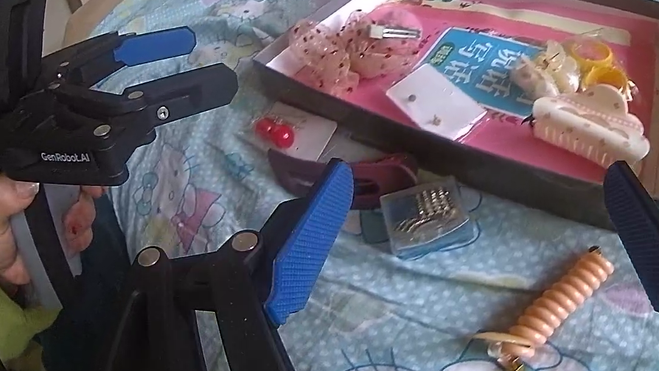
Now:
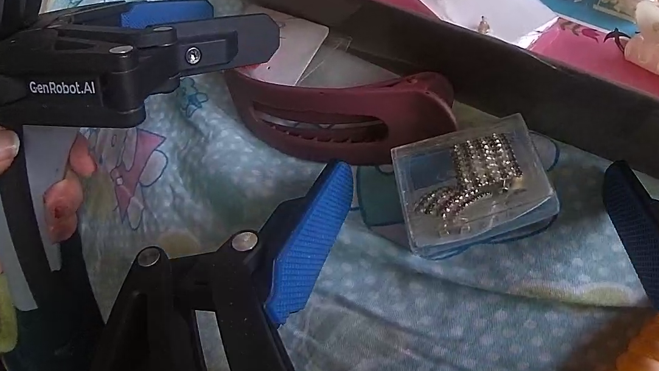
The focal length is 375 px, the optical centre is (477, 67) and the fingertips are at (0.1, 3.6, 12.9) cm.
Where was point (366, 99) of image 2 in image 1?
[363, 169]
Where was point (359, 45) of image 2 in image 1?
[358, 135]
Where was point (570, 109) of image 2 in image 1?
[483, 171]
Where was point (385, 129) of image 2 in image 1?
[376, 187]
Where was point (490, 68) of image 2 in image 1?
[439, 150]
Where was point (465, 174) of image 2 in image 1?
[421, 209]
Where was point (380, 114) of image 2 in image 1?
[373, 178]
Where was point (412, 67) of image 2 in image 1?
[391, 149]
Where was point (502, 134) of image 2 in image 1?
[444, 187]
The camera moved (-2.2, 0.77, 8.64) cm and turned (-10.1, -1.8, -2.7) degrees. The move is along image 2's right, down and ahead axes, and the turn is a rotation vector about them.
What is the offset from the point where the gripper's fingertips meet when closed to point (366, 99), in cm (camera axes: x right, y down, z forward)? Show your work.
Match in image 1: (363, 169)
Lens distortion: too large to triangulate
Depth by eye ≈ 11.4 cm
Right of the camera = (x - centre x) * depth / focal length = (366 - 477) * 11.4 / 375 = -3.4 cm
Down from the camera = (y - centre y) * depth / focal length = (99 - 67) * 11.4 / 375 = 1.0 cm
Offset = (right, down, depth) - fingertips = (-3.4, 1.0, 11.4) - (0.1, 3.6, 12.9) = (-3.5, -2.6, -1.5) cm
Would closing now pinch that exact spot? no
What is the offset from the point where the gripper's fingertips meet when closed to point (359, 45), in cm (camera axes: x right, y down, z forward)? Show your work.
Match in image 1: (358, 135)
Lens distortion: too large to triangulate
Depth by eye ≈ 15.0 cm
Right of the camera ≈ -4.9 cm
Down from the camera ≈ -0.9 cm
Offset = (right, down, depth) - fingertips = (-4.9, -0.9, 15.0) - (0.1, 3.6, 12.9) = (-5.0, -4.5, 2.1) cm
Would closing now pinch that exact spot? no
